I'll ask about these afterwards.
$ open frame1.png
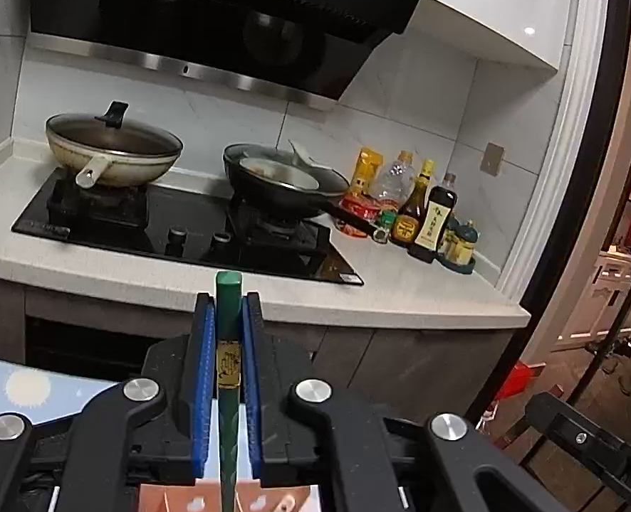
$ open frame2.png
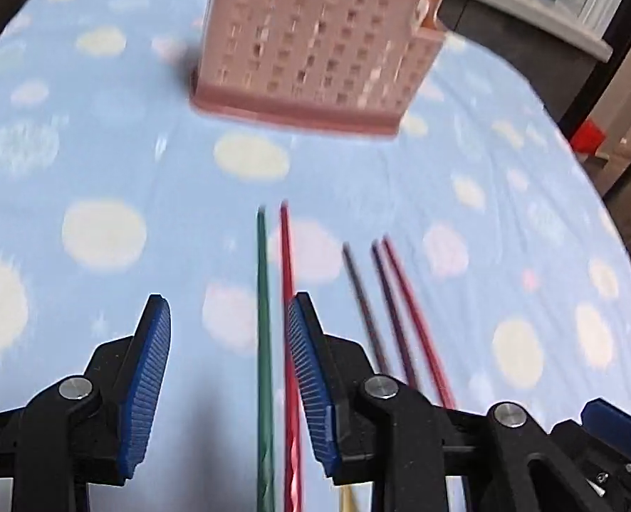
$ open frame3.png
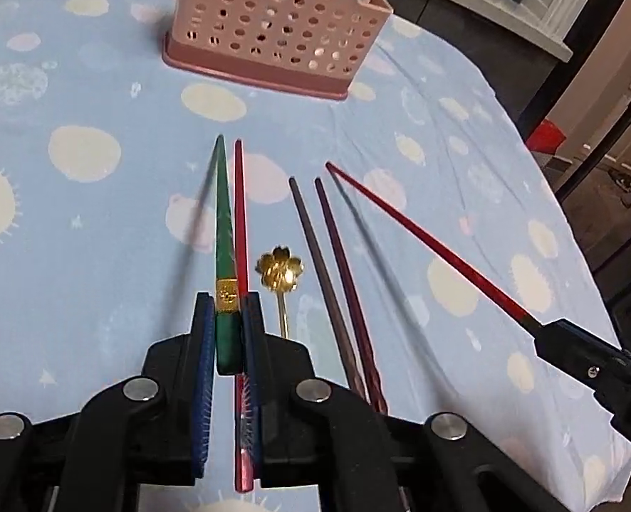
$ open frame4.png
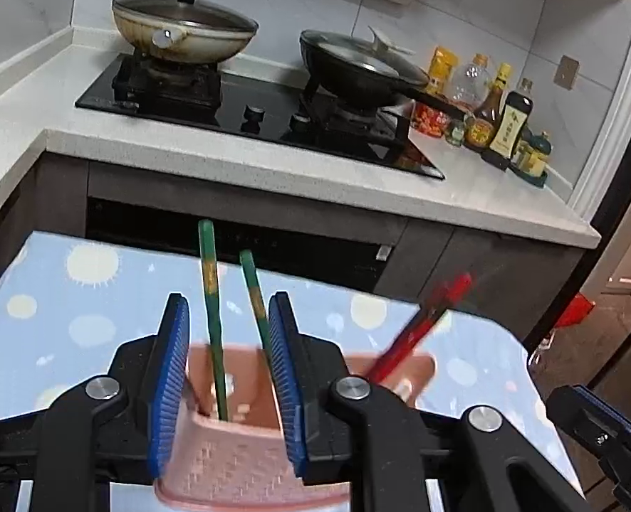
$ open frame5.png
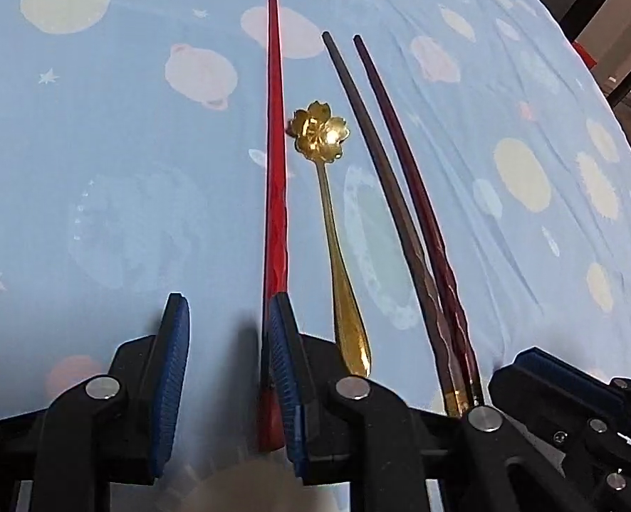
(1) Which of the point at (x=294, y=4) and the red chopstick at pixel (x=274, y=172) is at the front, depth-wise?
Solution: Between the red chopstick at pixel (x=274, y=172) and the point at (x=294, y=4), the nearer to the camera turns out to be the red chopstick at pixel (x=274, y=172).
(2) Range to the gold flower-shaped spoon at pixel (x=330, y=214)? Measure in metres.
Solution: The gold flower-shaped spoon at pixel (x=330, y=214) lies at roughly 0.18 m from the camera.
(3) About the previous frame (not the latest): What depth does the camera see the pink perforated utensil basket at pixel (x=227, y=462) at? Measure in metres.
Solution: The pink perforated utensil basket at pixel (x=227, y=462) appears at a camera distance of 0.25 m.
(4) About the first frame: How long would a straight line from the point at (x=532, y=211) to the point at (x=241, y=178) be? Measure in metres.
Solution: The Euclidean distance from the point at (x=532, y=211) to the point at (x=241, y=178) measures 0.83 m.
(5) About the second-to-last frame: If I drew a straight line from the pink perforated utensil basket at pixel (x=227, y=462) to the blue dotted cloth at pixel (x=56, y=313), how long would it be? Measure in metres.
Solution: As the crow flies, the pink perforated utensil basket at pixel (x=227, y=462) to the blue dotted cloth at pixel (x=56, y=313) is 0.26 m.
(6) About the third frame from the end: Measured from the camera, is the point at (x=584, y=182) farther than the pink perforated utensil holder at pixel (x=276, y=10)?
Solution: Yes.
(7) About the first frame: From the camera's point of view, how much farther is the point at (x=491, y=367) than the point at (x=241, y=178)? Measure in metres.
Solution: Behind the point at (x=241, y=178), at a greater camera distance, sits the point at (x=491, y=367), by 0.23 m.
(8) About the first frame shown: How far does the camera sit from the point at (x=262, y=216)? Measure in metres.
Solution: The photo places the point at (x=262, y=216) at a depth of 1.06 m.
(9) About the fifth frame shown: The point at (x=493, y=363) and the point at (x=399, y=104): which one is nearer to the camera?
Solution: Of the point at (x=493, y=363) and the point at (x=399, y=104), the one in front from the camera's view is the point at (x=493, y=363).
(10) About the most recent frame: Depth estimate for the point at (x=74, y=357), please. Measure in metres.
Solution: The photo places the point at (x=74, y=357) at a depth of 0.12 m.
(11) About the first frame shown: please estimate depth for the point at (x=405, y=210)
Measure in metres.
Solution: The distance between the camera and the point at (x=405, y=210) comes out to 1.33 m.
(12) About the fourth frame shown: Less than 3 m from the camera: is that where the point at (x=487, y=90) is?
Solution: Yes.
